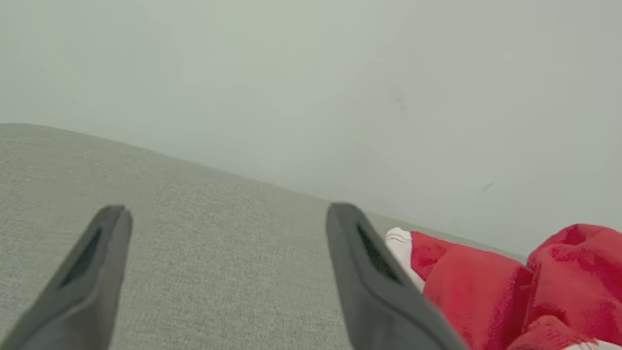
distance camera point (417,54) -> About 25.6 inches
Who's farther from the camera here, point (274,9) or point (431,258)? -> Point (274,9)
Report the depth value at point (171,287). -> About 11.5 inches
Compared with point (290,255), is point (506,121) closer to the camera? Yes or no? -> No
